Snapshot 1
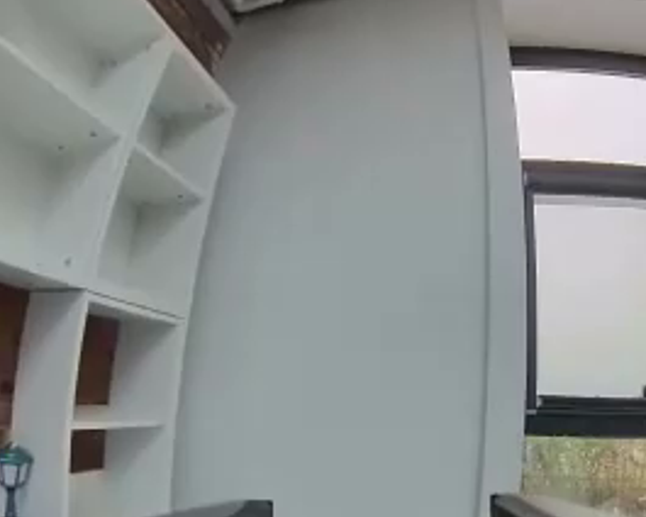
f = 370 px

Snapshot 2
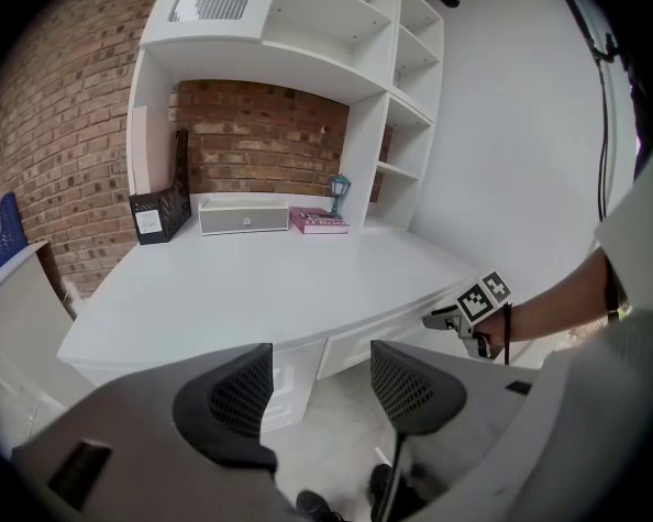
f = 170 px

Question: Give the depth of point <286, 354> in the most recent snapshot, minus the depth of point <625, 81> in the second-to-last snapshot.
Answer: -1.09 m

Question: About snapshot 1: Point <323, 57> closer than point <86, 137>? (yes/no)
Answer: no

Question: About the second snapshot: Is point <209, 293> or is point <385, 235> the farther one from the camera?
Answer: point <385, 235>

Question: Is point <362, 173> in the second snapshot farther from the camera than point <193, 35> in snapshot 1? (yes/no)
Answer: no

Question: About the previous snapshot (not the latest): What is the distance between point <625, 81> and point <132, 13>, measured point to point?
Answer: ~1.88 m

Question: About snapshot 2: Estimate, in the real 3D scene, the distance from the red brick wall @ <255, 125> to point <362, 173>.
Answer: ~0.48 m

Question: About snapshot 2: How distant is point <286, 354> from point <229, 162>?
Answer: ~0.72 m

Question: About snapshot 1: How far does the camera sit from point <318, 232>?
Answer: ~1.08 m

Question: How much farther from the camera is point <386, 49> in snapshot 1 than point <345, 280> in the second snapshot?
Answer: 0.97 m

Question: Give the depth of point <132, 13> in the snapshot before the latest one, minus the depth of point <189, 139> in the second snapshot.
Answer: 0.36 m

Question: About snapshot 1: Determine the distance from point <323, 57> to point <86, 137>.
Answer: ~0.94 m

